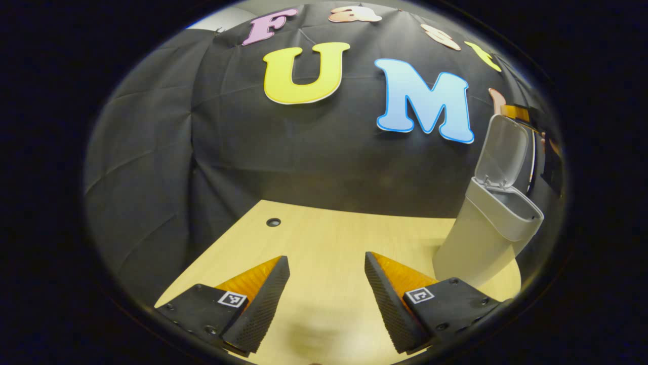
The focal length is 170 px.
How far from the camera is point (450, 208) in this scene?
52.8 centimetres

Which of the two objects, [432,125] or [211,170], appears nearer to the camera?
[432,125]

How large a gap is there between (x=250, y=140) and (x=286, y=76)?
1.048 feet

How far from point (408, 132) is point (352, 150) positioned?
0.681ft

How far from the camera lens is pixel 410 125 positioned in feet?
1.462

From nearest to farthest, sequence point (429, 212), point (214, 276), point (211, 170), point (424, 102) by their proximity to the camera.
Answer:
1. point (214, 276)
2. point (424, 102)
3. point (429, 212)
4. point (211, 170)

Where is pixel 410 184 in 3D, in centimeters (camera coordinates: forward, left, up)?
(53.8, -32.2, 0.9)

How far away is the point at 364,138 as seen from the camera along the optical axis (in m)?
0.505

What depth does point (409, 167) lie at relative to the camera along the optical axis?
51.1cm

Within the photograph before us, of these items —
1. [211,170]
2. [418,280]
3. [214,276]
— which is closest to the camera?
[418,280]

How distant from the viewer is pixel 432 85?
0.362 meters

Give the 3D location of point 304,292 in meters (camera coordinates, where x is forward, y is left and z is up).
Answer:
(0.301, 0.044, -0.280)

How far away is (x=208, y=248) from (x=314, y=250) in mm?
344

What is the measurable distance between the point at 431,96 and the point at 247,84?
2.302ft

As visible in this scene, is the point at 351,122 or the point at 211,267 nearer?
the point at 211,267

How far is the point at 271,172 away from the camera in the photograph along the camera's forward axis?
2.058 ft

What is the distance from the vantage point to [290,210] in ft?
2.112

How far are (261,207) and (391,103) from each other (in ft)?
2.206

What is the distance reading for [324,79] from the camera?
0.438m

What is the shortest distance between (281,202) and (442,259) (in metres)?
0.650

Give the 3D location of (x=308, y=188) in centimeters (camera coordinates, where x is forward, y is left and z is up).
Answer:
(62.8, 6.0, -0.9)

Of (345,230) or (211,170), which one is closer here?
(345,230)

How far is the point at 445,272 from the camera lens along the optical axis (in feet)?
0.890
